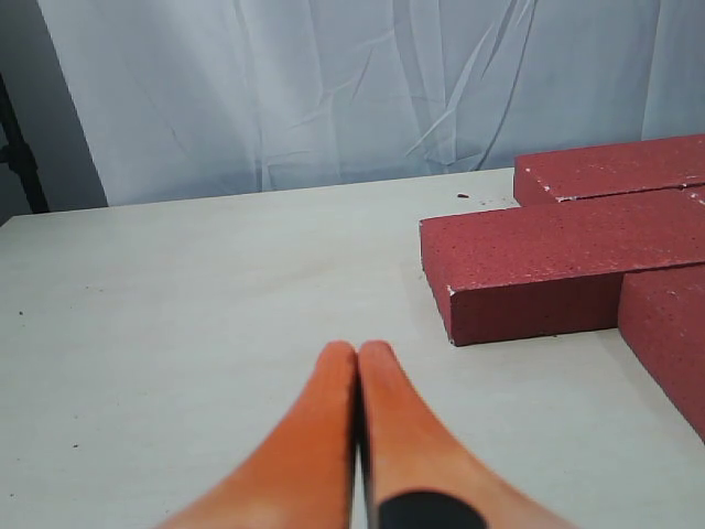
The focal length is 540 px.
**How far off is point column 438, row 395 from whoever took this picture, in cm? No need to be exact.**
I'd estimate 37cm.

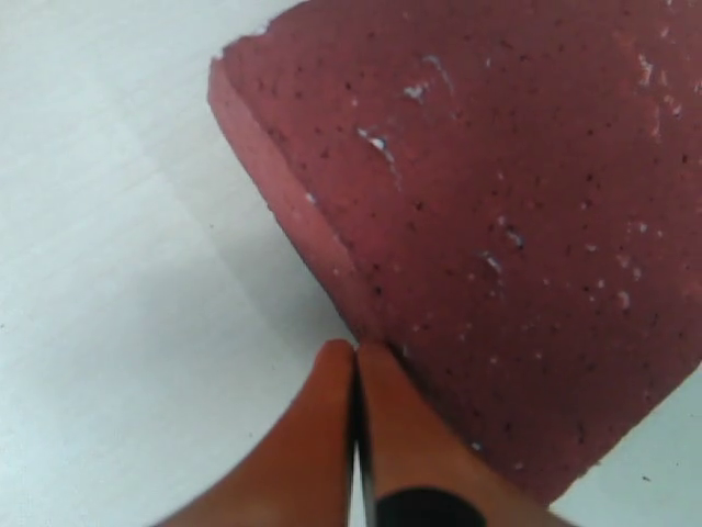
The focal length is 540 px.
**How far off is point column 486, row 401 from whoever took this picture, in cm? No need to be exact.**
I'd estimate 11cm.

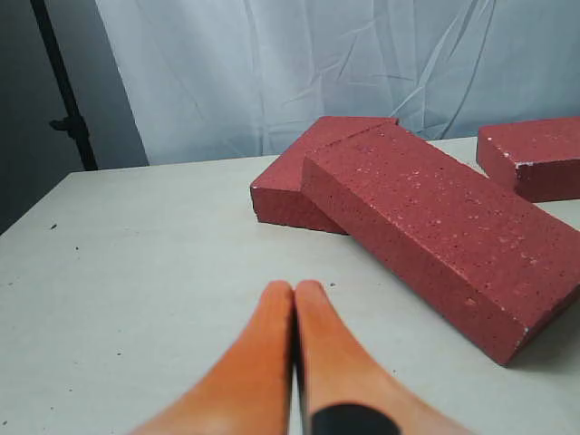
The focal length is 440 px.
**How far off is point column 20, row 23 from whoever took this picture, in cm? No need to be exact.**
I'd estimate 73cm.

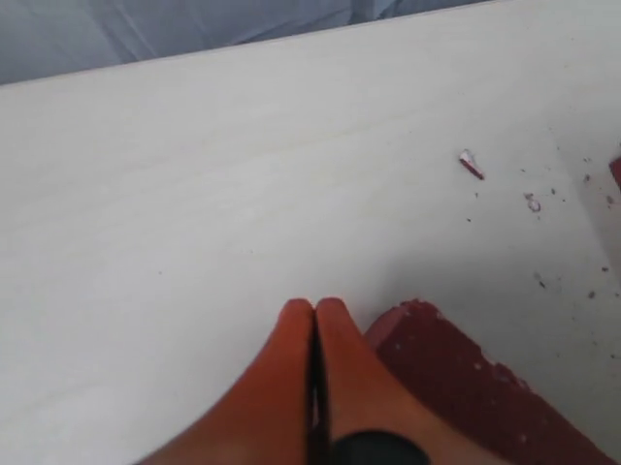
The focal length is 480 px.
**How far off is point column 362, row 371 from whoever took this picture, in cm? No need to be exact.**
I'd estimate 8cm.

